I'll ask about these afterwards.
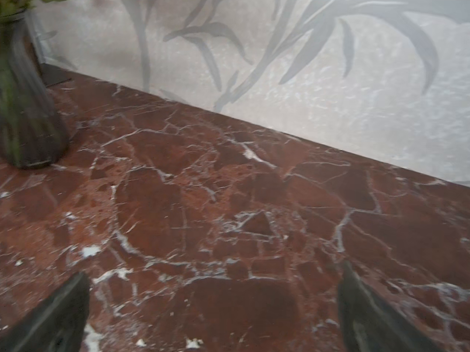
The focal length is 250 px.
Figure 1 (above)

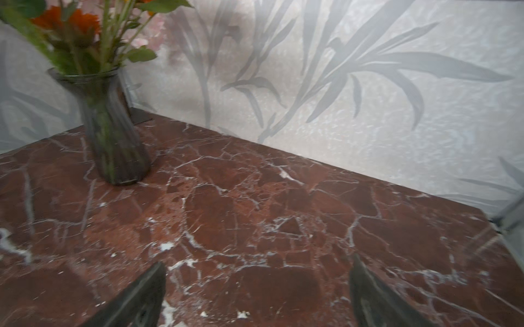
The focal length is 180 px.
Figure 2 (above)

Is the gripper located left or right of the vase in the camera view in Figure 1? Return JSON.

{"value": "right"}

